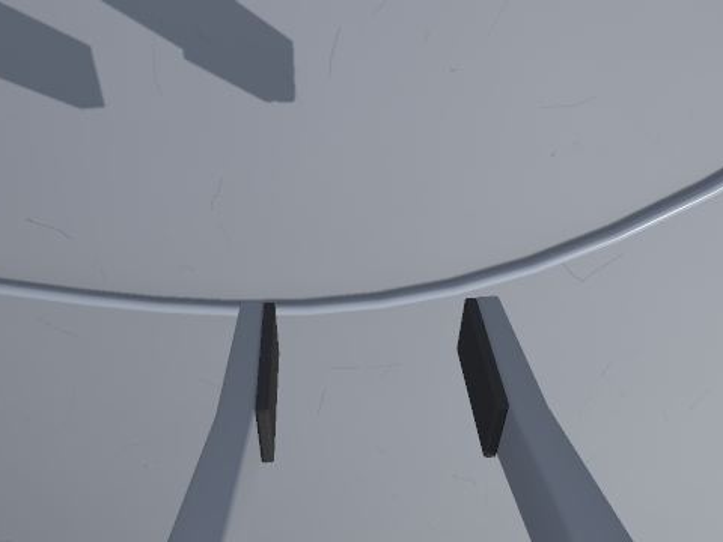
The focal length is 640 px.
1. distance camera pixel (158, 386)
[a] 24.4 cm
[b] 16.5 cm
a
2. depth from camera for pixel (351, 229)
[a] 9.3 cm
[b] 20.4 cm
b
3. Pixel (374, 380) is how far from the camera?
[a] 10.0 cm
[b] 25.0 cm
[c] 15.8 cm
b
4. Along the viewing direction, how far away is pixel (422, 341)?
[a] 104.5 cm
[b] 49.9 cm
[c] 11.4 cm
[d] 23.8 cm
d
